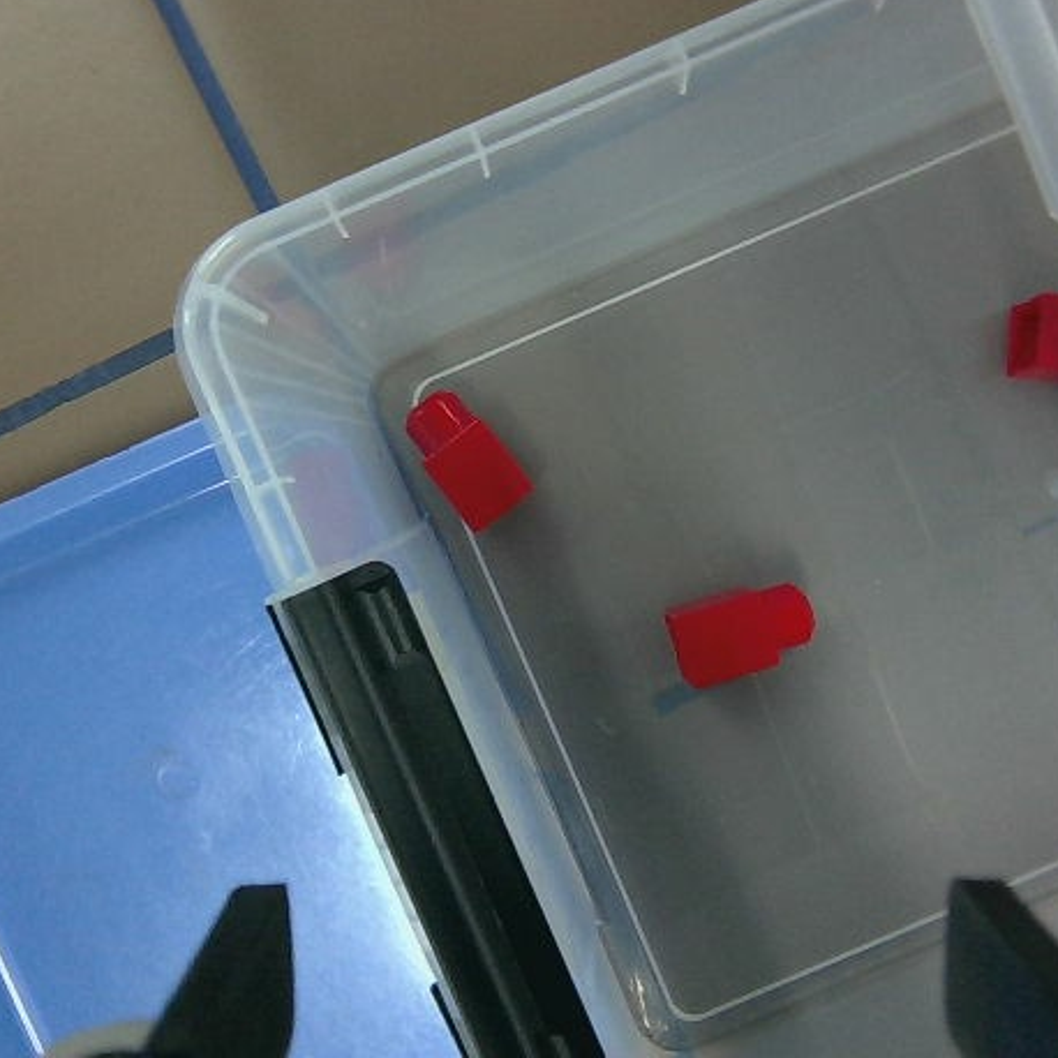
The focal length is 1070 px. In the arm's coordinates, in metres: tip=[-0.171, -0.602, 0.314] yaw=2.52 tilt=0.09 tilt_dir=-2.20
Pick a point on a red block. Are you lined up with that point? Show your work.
Red block: at (472, 467)
Where the gripper would land: (570, 625)
Error right in the picture ≈ -0.040 m
Error up in the picture ≈ 0.070 m
Picture right, in the arm's axes = (cos(yaw), sin(yaw)) = (cos(2.52), sin(2.52)) = (-0.813, 0.582)
Picture up, in the arm's axes = (-sin(yaw), cos(yaw)) = (-0.582, -0.813)
Move = error right × picture right + error up × picture up = -0.040 × (-0.813, 0.582) + 0.070 × (-0.582, -0.813) = (-0.008, -0.080) m
Target = tip + move = (-0.171, -0.602) + (-0.008, -0.080) = (-0.179, -0.682) m
Length of the move = √((-0.008)² + (-0.080)²) = 0.080 m
Lined up (within 0.02 m)? 0.080 ≥ 0.02, so no
